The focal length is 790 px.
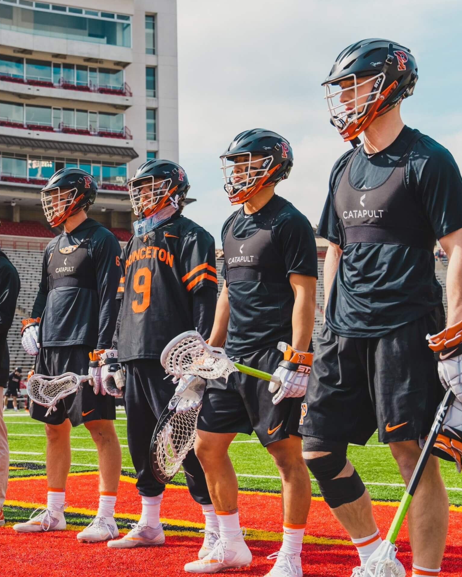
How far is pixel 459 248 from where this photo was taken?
128 inches

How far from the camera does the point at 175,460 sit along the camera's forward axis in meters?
4.51

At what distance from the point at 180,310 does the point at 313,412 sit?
1795 mm

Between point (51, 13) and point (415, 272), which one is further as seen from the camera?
point (51, 13)

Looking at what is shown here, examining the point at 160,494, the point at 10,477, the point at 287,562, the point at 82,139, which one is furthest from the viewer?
the point at 82,139

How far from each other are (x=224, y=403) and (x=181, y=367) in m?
0.40

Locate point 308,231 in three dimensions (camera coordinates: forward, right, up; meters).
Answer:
(4.45, 0.43, 0.32)

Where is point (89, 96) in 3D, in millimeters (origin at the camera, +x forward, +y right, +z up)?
(51674, -9272, 12632)

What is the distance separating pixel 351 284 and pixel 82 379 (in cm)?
252

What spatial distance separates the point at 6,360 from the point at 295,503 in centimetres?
300

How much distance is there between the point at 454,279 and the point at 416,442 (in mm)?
692

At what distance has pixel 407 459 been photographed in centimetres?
331

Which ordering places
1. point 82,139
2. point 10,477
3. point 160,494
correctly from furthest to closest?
1. point 82,139
2. point 10,477
3. point 160,494

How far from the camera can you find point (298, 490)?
4.22 m

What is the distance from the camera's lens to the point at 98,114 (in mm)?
52758

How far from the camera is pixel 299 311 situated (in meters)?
4.21

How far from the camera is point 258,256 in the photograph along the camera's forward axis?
14.5ft

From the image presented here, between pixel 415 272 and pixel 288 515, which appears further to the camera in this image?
pixel 288 515

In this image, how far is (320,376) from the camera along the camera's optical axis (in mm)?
3486

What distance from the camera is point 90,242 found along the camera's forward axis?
5859mm

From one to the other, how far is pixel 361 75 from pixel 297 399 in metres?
1.72

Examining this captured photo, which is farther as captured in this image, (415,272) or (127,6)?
(127,6)

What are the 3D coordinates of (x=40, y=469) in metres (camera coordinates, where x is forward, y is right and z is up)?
(9.39, -2.31, -2.19)
